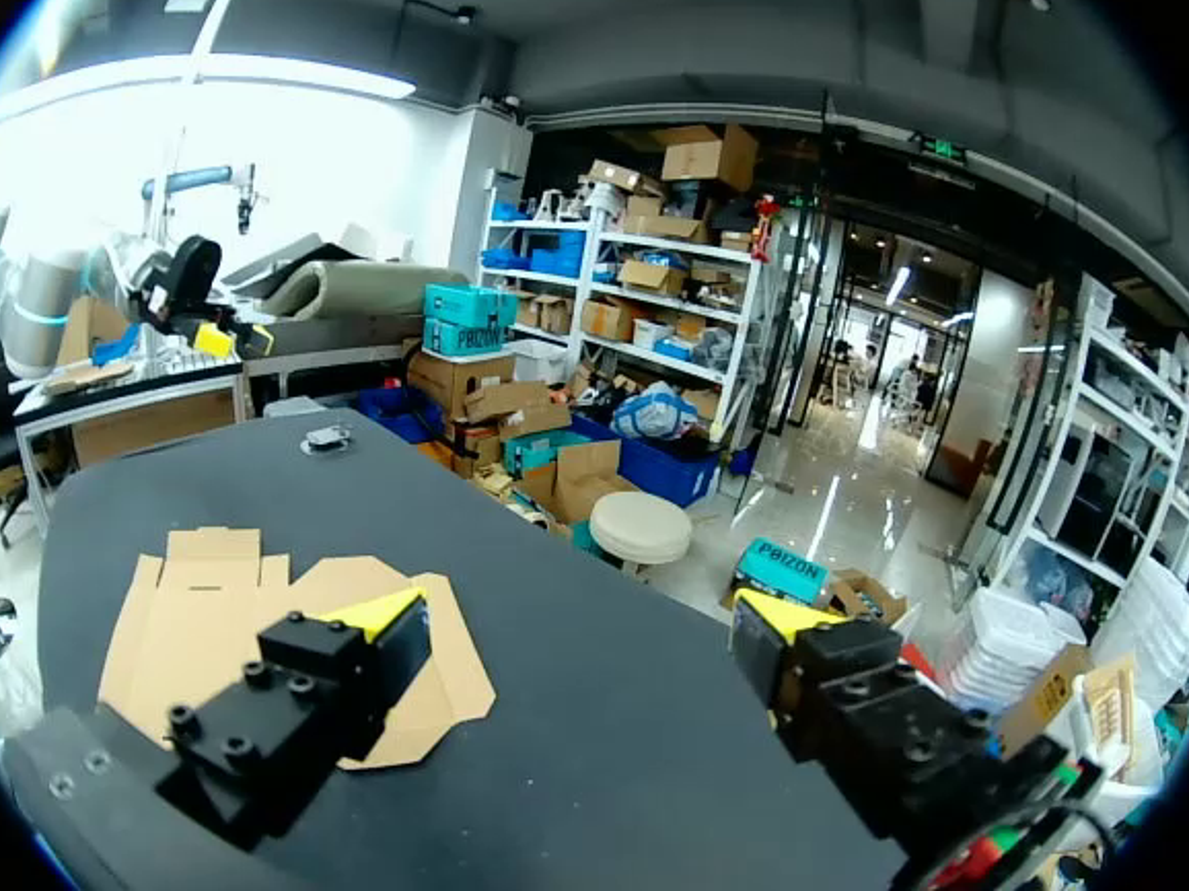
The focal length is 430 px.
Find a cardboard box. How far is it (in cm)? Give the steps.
Position in the image: (447, 381)
Endpoints: (459, 416), (461, 363)
Span in pixels = √((461 − 459)² + (416 − 363)²) = 53 px
True span ≈ 26.0 cm
Depth = focal length × true span ÷ span in pixels = 430 × 26.0 ÷ 53 = 210.9 cm
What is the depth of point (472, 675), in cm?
33.6
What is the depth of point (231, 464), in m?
0.55
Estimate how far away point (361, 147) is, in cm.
247.5
